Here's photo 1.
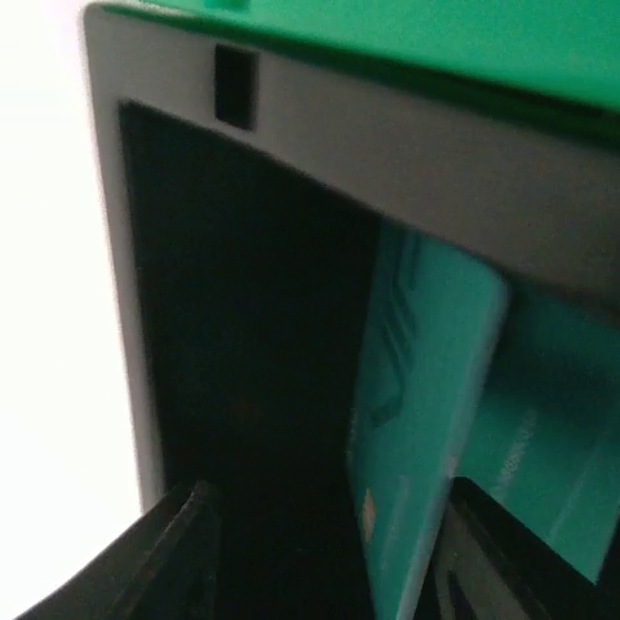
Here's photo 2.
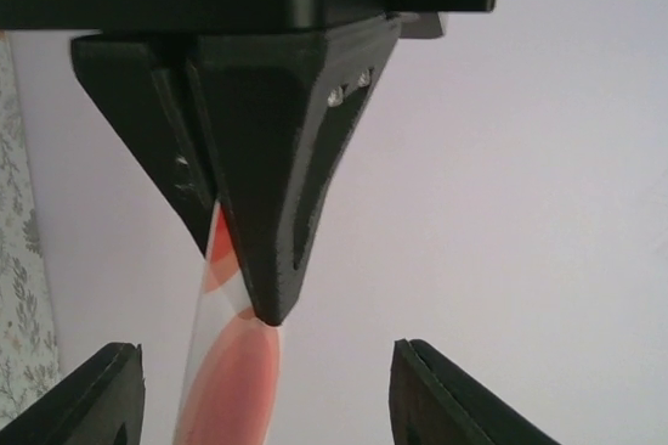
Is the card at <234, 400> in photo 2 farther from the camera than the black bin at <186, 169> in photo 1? Yep.
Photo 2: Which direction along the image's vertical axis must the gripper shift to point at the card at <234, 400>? Down.
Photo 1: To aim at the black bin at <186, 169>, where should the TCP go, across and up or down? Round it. 1 inch to the left, 2 inches up.
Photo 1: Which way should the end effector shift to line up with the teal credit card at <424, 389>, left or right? Right.
